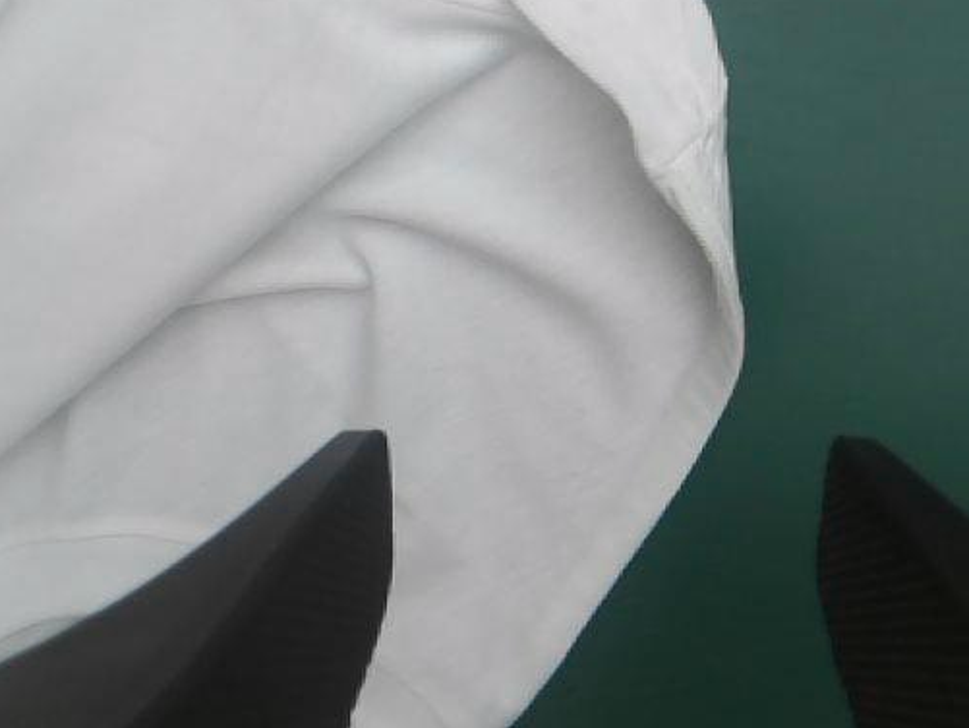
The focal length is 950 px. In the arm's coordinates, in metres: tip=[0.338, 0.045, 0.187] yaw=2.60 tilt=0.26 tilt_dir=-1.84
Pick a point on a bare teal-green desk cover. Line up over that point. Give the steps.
Bare teal-green desk cover: at (966, 16)
Going straight down, the gripper lands at: (630, 334)
Gap right in the picture ≈ 0.073 m
Gap up in the picture ≈ 0.076 m
Picture right, in the arm's axes = (cos(yaw), sin(yaw)) = (cos(2.60), sin(2.60)) = (-0.857, 0.516)
Picture up, in the arm's axes = (-sin(yaw), cos(yaw)) = (-0.516, -0.857)
Move = gap right * picture right + gap up * picture up = 0.073 * (-0.857, 0.516) + 0.076 * (-0.516, -0.857) = (-0.102, -0.027) m
Target = tip + move = (0.338, 0.045) + (-0.102, -0.027) = (0.236, 0.018) m
Length of the move = sqrt((-0.102)^2 + (-0.027)^2) = 0.106 m
Lined up before moving (within 0.02 m)? 0.106 >= 0.02, so no
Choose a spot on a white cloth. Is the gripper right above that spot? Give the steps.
White cloth: at (351, 111)
Going straight down, the gripper lands at: (630, 334)
Gap right in the picture ≈ -0.068 m
Gap up in the picture ≈ 0.050 m
Picture right, in the arm's axes = (cos(yaw), sin(yaw)) = (cos(2.60), sin(2.60)) = (-0.857, 0.516)
Picture up, in the arm's axes = (-sin(yaw), cos(yaw)) = (-0.516, -0.857)
Move = gap right * picture right + gap up * picture up = -0.068 * (-0.857, 0.516) + 0.050 * (-0.516, -0.857) = (0.032, -0.078) m
Target = tip + move = (0.338, 0.045) + (0.032, -0.078) = (0.370, -0.033) m
Length of the move = sqrt(0.032^2 + (-0.078)^2) = 0.084 m
Lined up (within 0.02 m)? 0.084 >= 0.02, so no
